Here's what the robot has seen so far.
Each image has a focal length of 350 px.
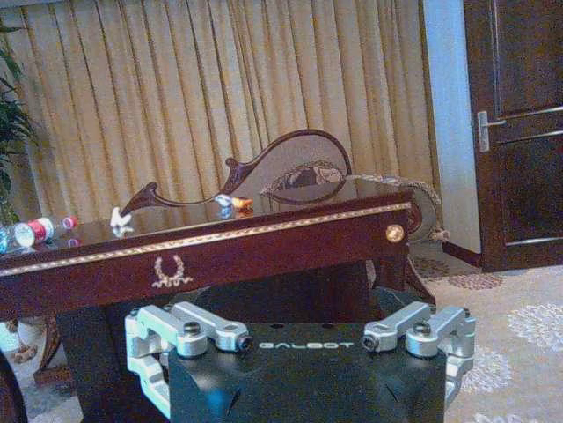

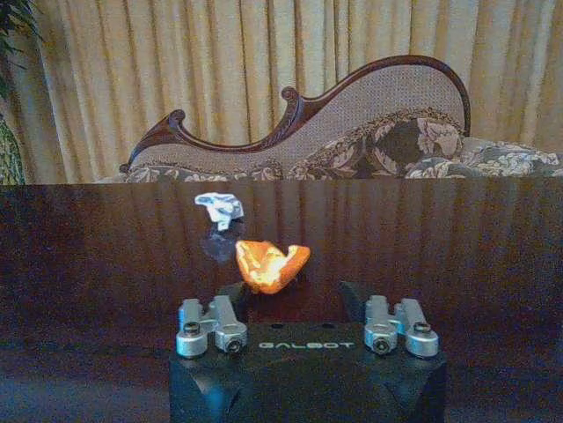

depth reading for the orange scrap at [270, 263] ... 0.23 m
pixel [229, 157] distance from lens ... 1.68 m
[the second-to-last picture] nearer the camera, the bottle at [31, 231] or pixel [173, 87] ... the bottle at [31, 231]
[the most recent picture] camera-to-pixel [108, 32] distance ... 2.11 m
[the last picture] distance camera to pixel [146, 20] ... 2.07 m
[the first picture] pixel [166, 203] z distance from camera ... 2.38 m
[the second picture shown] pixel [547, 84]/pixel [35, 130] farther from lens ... pixel [35, 130]
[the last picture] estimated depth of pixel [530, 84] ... 1.91 m
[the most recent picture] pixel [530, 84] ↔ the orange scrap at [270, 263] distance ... 2.32 m
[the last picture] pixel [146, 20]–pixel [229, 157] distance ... 1.13 m
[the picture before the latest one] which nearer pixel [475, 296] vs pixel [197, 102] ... pixel [475, 296]
